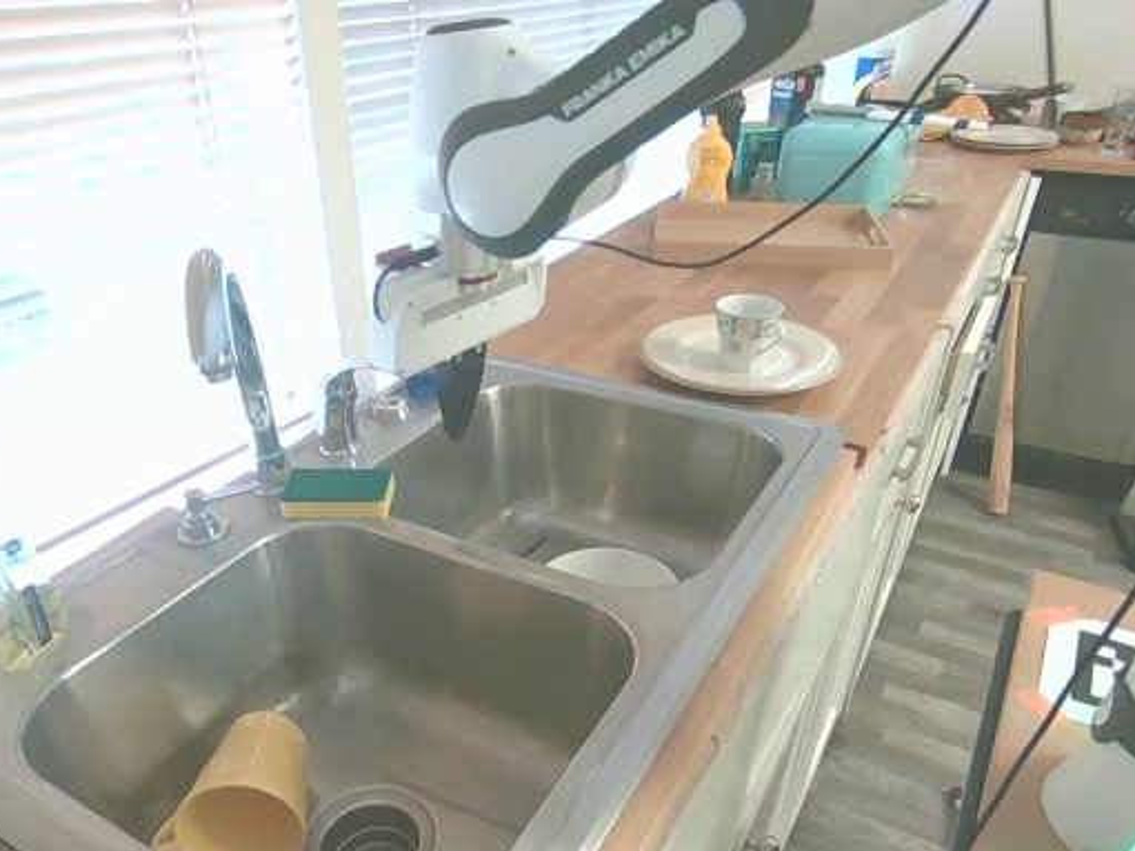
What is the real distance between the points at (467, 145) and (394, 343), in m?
0.184
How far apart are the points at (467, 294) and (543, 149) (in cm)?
21.6
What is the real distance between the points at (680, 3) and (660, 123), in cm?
6.2
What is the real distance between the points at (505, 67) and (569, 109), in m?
0.133
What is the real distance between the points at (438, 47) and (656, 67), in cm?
20.1
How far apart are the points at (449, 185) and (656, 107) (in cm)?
14.3
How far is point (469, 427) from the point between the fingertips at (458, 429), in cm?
1.3
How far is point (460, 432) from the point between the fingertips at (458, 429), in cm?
1.5
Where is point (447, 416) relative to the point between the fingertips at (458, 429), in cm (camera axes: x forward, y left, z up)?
-1.7, 1.0, 1.1
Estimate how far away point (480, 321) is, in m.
0.780
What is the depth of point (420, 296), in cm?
70.6
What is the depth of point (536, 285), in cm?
82.0
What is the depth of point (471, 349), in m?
0.799
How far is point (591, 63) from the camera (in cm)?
52.1
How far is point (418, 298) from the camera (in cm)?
70.6
